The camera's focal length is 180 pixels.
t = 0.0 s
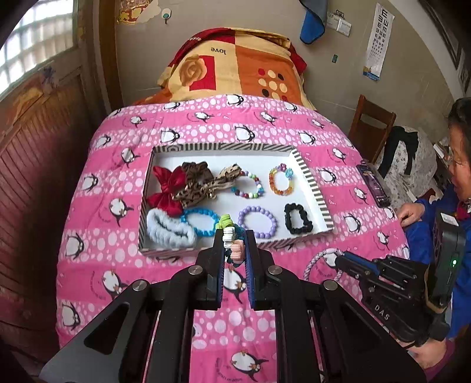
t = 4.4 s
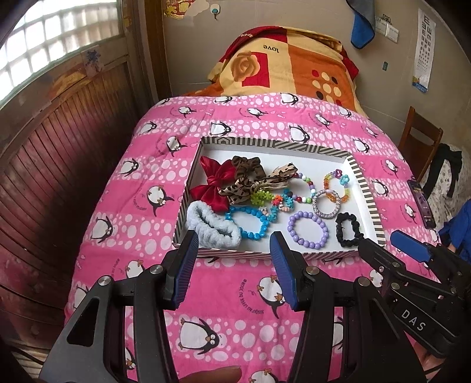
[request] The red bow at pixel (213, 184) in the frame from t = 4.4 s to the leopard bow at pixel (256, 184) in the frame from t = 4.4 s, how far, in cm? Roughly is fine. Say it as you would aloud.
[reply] Seven centimetres
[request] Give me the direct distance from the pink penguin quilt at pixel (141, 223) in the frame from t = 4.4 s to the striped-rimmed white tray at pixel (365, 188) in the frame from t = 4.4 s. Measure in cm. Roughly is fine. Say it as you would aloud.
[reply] Forty-one centimetres
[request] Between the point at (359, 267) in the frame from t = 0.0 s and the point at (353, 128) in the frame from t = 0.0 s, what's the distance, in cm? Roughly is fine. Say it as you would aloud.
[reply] One hundred one centimetres
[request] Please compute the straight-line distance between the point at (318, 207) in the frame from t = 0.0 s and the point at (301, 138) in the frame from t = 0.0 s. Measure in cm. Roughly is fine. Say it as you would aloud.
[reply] Twenty-four centimetres
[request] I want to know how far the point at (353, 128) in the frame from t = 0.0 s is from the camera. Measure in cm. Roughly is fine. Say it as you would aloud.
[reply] Eighty-five centimetres
